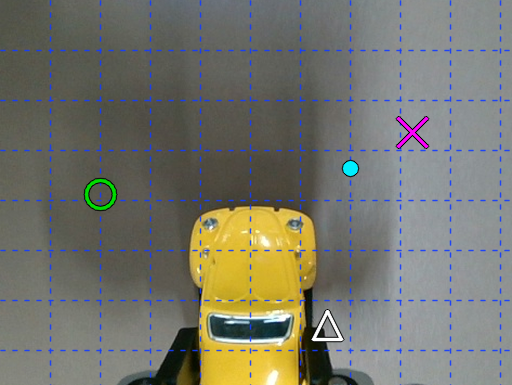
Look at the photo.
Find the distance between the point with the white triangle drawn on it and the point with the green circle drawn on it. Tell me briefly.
Estimated: 109 mm.
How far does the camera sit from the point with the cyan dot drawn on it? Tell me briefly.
Somewhere near 166 mm.
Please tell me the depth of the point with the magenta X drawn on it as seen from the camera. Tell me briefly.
162 mm from the camera.
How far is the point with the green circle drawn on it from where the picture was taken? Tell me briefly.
Looks like 175 mm.
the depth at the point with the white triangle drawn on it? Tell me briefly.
Maybe 177 mm.
